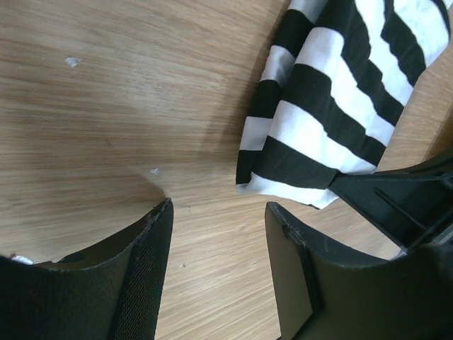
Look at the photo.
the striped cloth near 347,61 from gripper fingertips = 0.116 meters
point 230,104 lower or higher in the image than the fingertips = higher
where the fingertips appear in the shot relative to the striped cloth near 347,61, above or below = below
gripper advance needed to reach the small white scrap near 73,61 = 0.011 meters
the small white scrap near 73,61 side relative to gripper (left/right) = left
